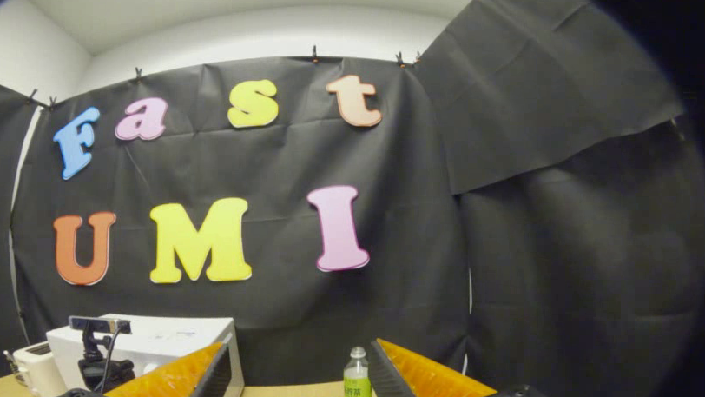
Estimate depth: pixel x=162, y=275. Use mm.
I'd say 701 mm.
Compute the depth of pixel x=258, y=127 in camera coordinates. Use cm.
94.8 cm from the camera.
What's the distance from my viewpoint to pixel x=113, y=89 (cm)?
It's 82.4 cm away.
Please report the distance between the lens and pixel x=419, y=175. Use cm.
I'd say 100.5 cm.
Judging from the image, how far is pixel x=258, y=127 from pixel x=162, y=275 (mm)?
Looks like 675 mm.
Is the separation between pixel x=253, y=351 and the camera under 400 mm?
no
